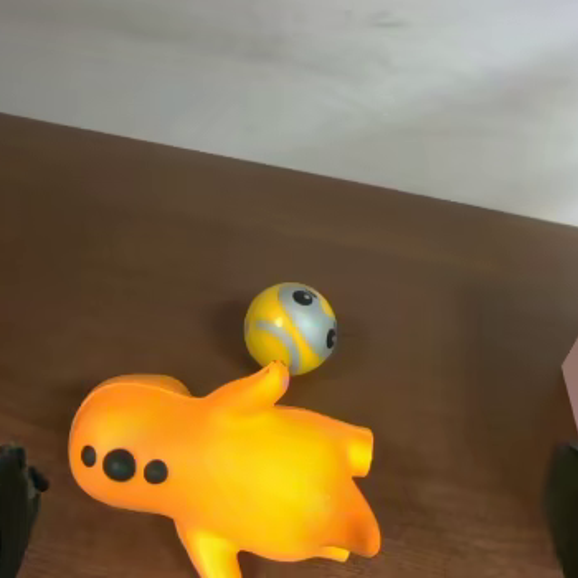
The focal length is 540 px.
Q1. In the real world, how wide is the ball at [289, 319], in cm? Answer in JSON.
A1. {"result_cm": 5.4}

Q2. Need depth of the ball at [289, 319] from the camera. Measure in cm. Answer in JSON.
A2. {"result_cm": 30.7}

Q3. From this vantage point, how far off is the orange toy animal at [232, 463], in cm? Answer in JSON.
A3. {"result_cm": 21.5}

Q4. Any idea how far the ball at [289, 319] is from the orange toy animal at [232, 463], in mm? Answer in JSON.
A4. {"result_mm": 108}

